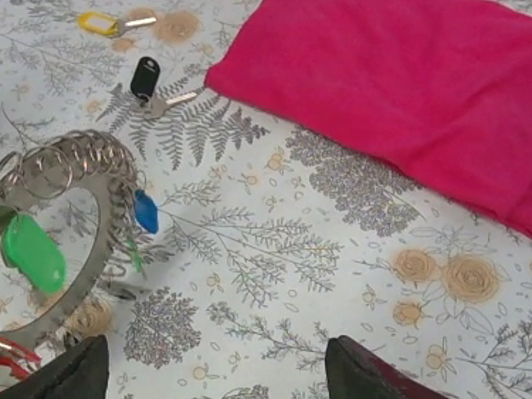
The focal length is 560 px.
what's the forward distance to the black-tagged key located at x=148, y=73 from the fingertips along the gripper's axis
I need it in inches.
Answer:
15.6
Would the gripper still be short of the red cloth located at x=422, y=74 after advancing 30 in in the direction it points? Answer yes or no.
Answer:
no
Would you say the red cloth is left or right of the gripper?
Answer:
right
